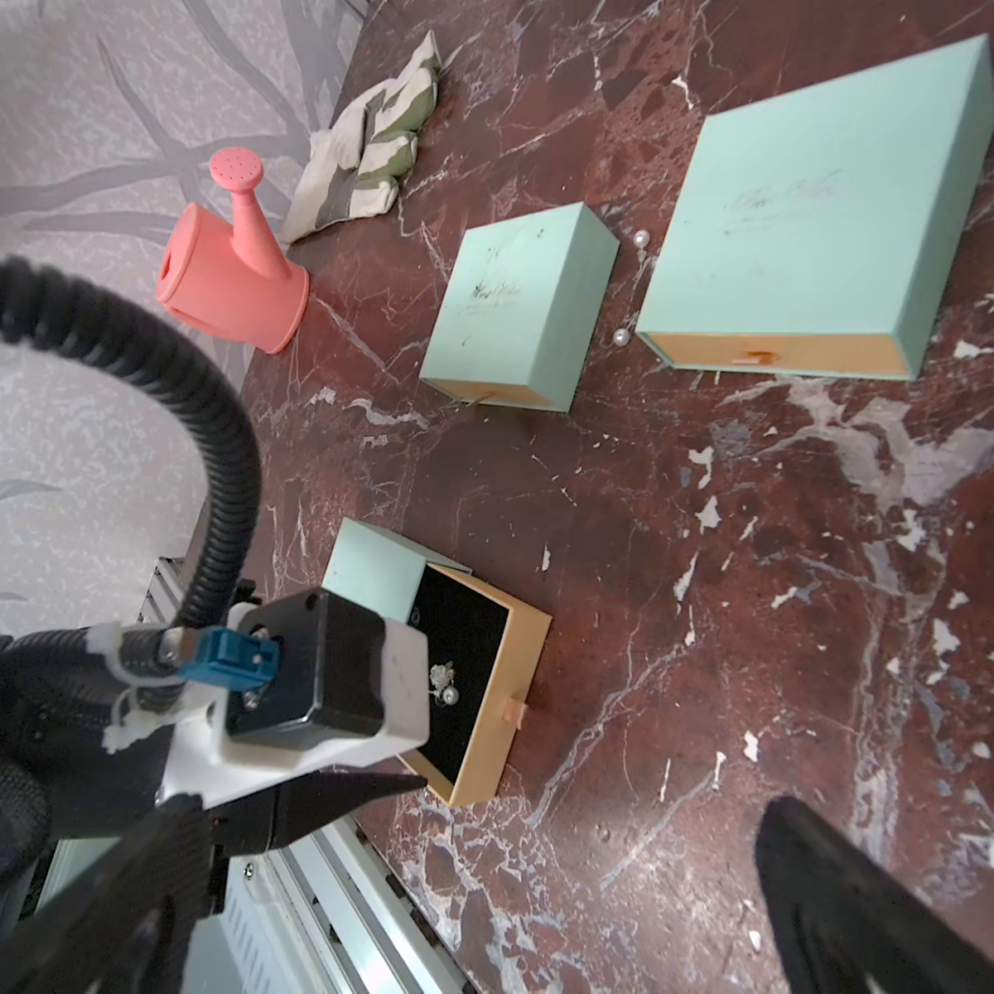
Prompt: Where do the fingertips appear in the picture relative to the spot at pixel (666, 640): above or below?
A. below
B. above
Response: A

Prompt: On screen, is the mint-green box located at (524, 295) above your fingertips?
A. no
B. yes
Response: B

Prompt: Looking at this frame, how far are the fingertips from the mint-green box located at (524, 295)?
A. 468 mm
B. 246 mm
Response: B

